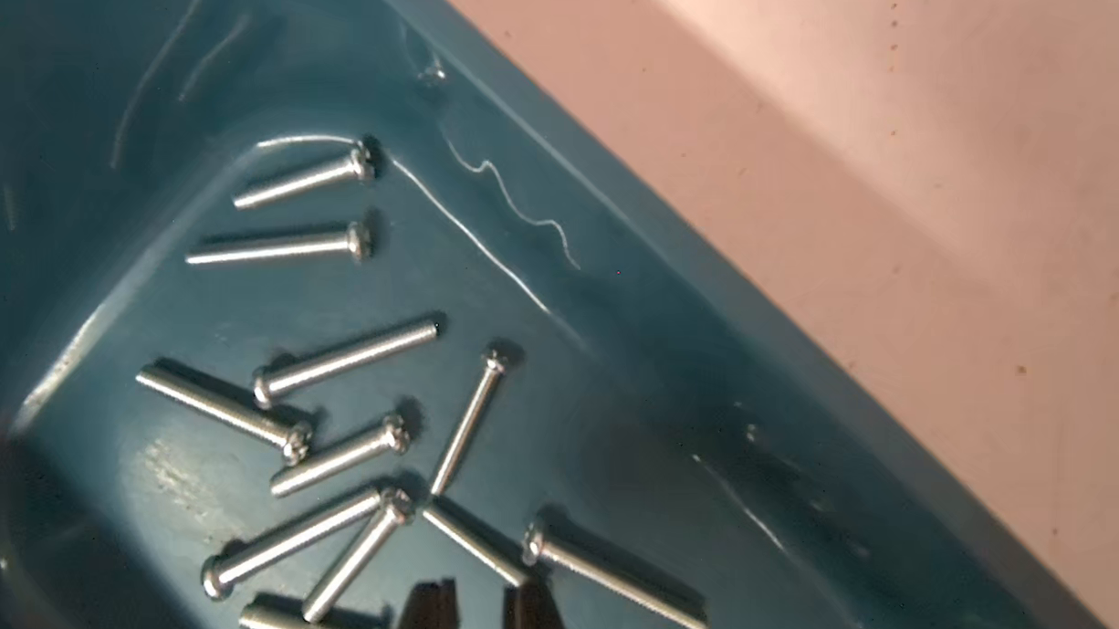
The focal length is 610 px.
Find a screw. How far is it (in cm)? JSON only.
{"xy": [287, 435], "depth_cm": 14.4}
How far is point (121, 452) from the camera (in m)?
0.147
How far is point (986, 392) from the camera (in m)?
0.140
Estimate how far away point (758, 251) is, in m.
0.143
